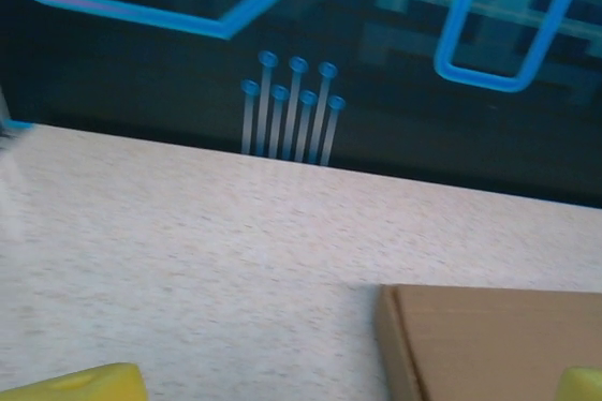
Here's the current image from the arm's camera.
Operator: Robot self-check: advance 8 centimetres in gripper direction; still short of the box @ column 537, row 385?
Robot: yes
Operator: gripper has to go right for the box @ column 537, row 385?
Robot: yes
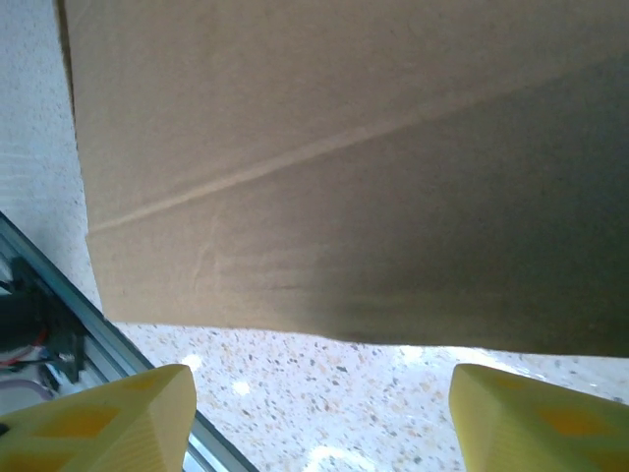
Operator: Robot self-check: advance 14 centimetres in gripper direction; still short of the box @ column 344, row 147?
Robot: no
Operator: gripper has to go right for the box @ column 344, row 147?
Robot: yes
